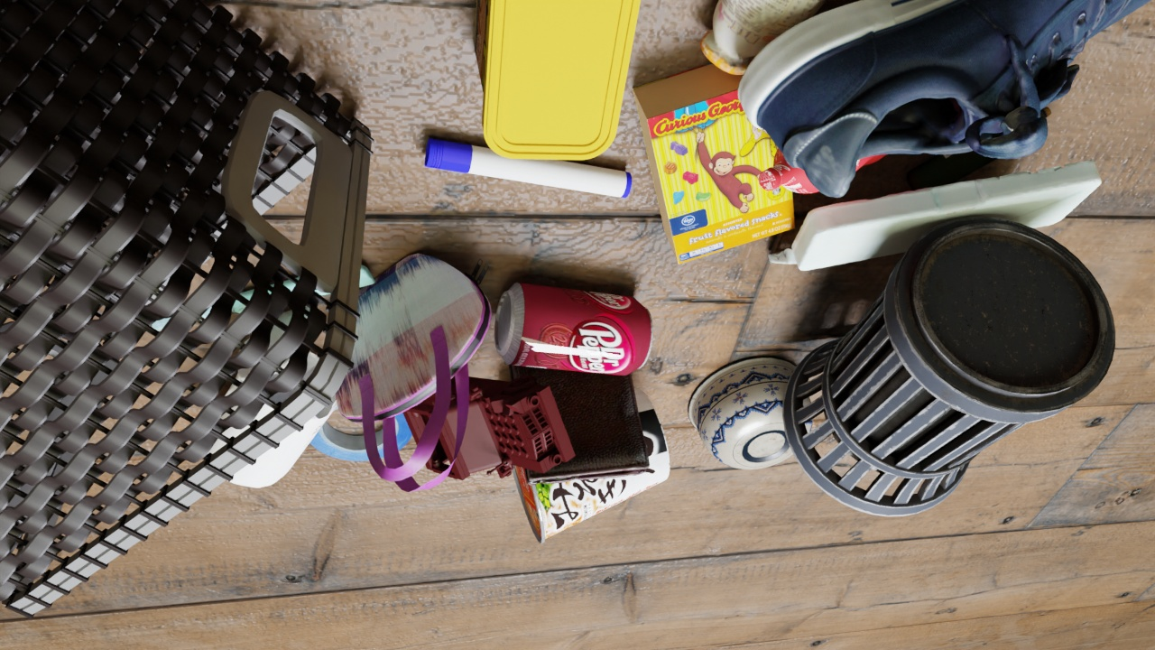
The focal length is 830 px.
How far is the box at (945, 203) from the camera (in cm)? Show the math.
Opposite edges: (769, 255), (1087, 196)
Physical size: about 23.7 cm
Size in the image = sqrt((1087 - 769)^2 + (255 - 196)^2) = 323 px
Distance = focal length * physical size / size in the image = 830 * 23.7 / 323 = 60.9 cm
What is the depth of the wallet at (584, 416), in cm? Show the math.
Opposite edges: (512, 378), (631, 378)
Physical size: about 9.7 cm
Size in the image = 631 - 512 = 119 px
Distance = focal length * physical size / size in the image = 830 * 9.7 / 119 = 67.7 cm
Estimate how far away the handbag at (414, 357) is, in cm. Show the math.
Opposite edges: (437, 258), (385, 479)
Physical size: about 15.8 cm
Size in the image = sqrt((437 - 385)^2 + (479 - 258)^2) = 227 px
Distance = focal length * physical size / size in the image = 830 * 15.8 / 227 = 57.8 cm
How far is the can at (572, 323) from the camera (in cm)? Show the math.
Opposite edges: (494, 321), (651, 340)
Physical size: about 12.3 cm
Size in the image = sqrt((651 - 494)^2 + (340 - 321)^2) = 158 px
Distance = focal length * physical size / size in the image = 830 * 12.3 / 158 = 64.6 cm
